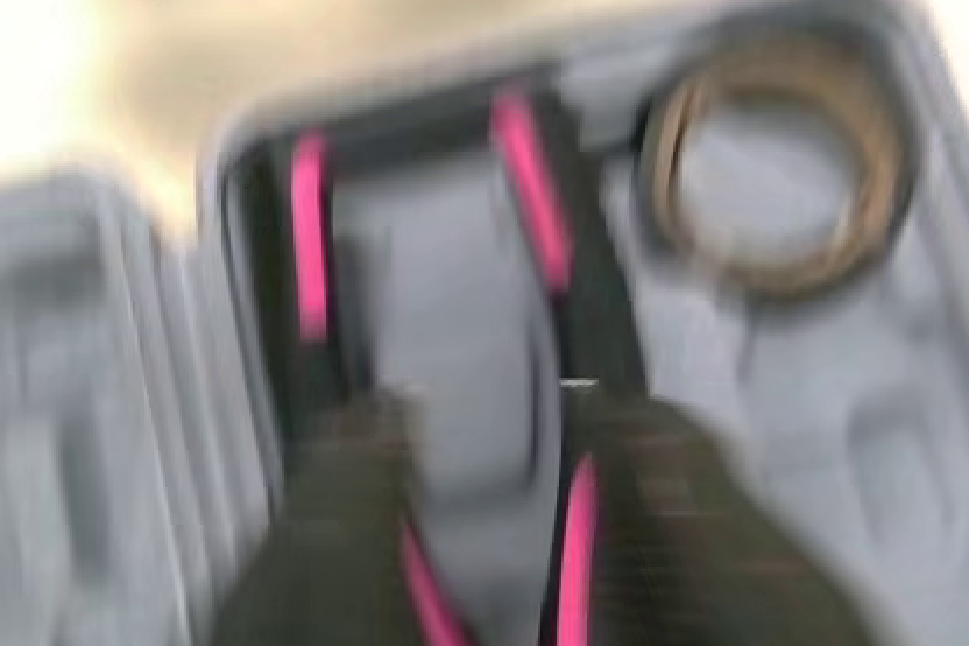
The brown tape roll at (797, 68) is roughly 43 mm across.
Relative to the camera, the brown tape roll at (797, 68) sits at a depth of 149 mm.
